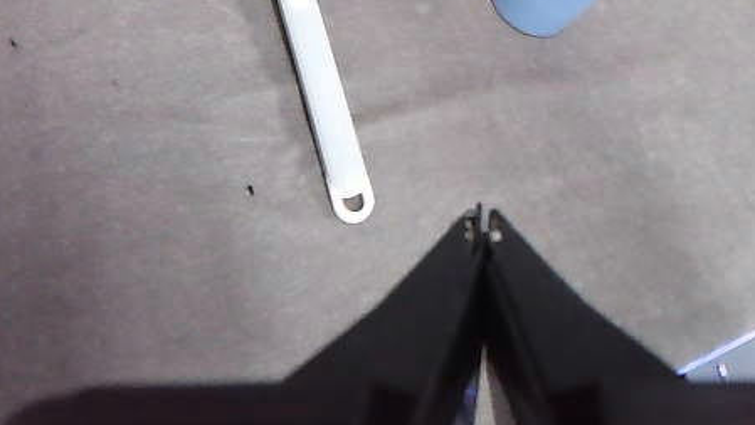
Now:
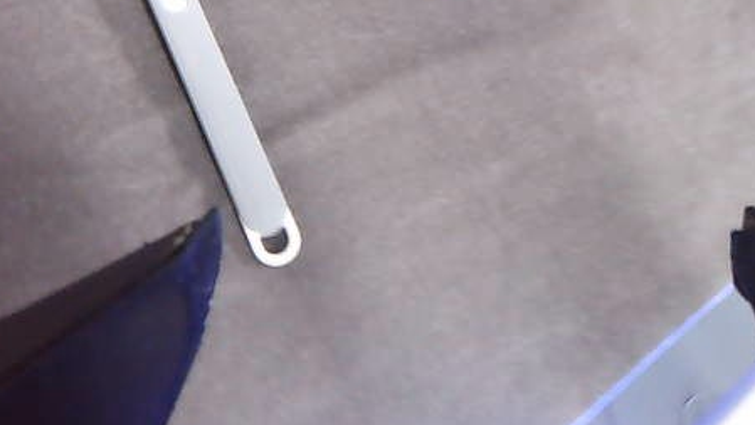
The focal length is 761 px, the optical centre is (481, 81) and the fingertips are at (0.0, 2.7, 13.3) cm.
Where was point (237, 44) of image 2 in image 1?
[342, 46]
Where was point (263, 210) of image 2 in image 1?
[346, 176]
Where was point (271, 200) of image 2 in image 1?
[354, 170]
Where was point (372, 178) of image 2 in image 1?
[439, 170]
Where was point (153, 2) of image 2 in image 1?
[281, 0]
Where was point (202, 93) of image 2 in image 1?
[310, 76]
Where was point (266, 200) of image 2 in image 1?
[350, 169]
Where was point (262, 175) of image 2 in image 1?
[350, 146]
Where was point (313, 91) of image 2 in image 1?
[399, 92]
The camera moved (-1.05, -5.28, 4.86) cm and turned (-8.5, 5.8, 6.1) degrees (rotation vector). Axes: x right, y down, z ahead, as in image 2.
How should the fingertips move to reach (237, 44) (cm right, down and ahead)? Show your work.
In image 1: (342, 46)
Lens distortion: small
With the camera's turn undone = (342, 46) rotated by (8.5, -5.8, -6.1) degrees = (248, -51)
Parallax in y = -51 - 44 = -95 px
Pixels from centre = -51 - 81 = -132 px
Depth = (focal length · move down - pixels from centre · move ahead) / parallax = (761 · (-5.28) - (-132) · 4.86) / (-95) = (-4018.08 - (-641.52)) / (-95) = -3376.56 / (-95) = 35.5 cm
Right of the camera = (x - centre x) · depth / focal length = (237 - 481) · 35.5 / 761 = -11.4 cm
Down from the camera = (y - centre y) · depth / focal length = (44 - 81) · 35.5 / 761 = -1.7 cm
Offset = (right, down, depth) - fingertips = (-11.4, -1.7, 35.5) - (0.0, 2.7, 13.3) = (-11.4, -4.4, 22.2) cm
Between the fingers? no
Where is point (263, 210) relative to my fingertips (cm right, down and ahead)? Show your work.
In image 1: (346, 176)
Lens distortion: small
With the camera's turn undone = (346, 176) rotated by (8.5, -5.8, -6.1) degrees = (271, 82)
Parallax in y = 82 - 210 = -128 px
Pixels from centre = 82 - 81 = 1 px
Depth = (focal length · move down - pixels from centre · move ahead) / parallax = (761 · (-5.28) - 1 · 4.86) / (-128) = (-4018.08 - 4.86) / (-128) = -4022.94 / (-128) = 31.4 cm
Right of the camera = (x - centre x) · depth / focal length = (263 - 481) · 31.4 / 761 = -9.0 cm
Down from the camera = (y - centre y) · depth / focal length = (210 - 81) · 31.4 / 761 = 5.3 cm
Offset = (right, down, depth) - fingertips = (-9.0, 5.3, 31.4) - (0.0, 2.7, 13.3) = (-9.0, 2.6, 18.1) cm
Between the fingers? no
